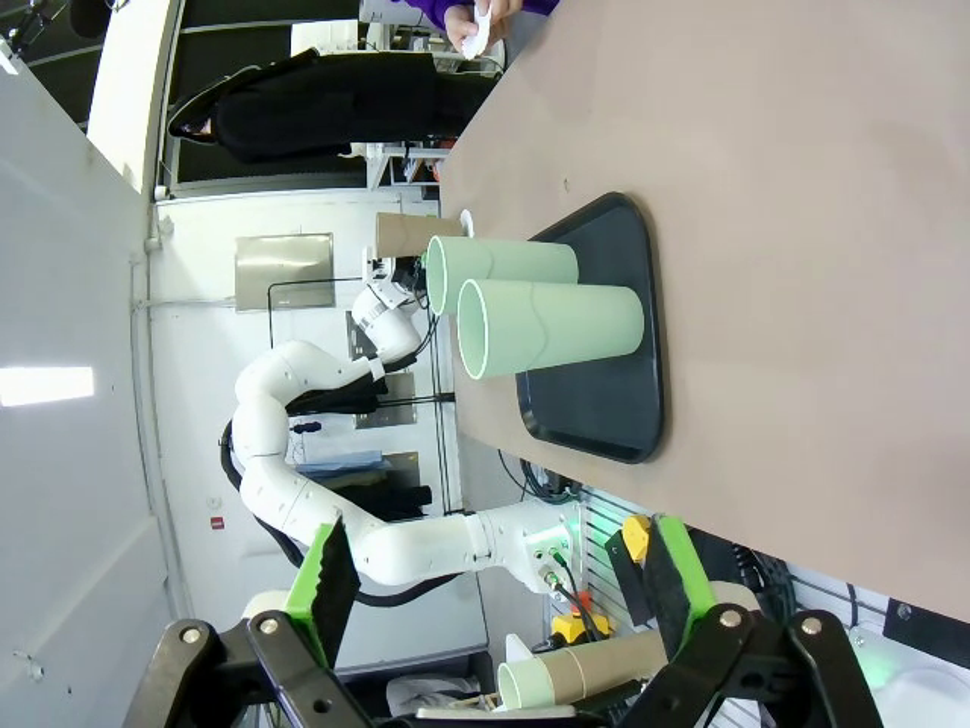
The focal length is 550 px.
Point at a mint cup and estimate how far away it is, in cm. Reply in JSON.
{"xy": [517, 325], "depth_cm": 44.5}
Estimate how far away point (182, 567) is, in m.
3.790
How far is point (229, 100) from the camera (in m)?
1.996
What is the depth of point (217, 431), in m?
3.911
